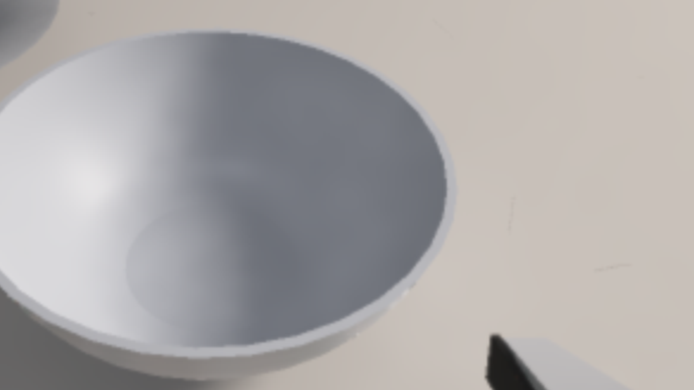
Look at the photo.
Prompt: What is the distance between the camera and the spot at pixel (417, 20)? Roughly is fine. Don't use digits.
Response: Forty-two centimetres

Prompt: Compared with the spot at pixel (150, 198), is the spot at pixel (474, 39) farther from the camera? Return a boolean.
Response: True

Prompt: What's the depth of the bowl @ (207, 200) in this frame? Roughly is fine. Don't use digits.
Response: Thirty centimetres

Prompt: Which is at less depth: the spot at pixel (554, 331) or the spot at pixel (443, 208)?
Response: The spot at pixel (443, 208)

Prompt: Estimate the real-world distance between the bowl @ (207, 200) and the spot at pixel (350, 291). Roughly is fine. Don't use digits.
Response: Seven centimetres

Prompt: Estimate the distance that separates the spot at pixel (150, 198) and the spot at pixel (417, 20). Roughly is fine. Don't use digits.
Response: Nineteen centimetres

Prompt: Guess how far the spot at pixel (350, 291) is from the lens. Roughly is fine. Don't use digits.
Response: Twenty-six centimetres

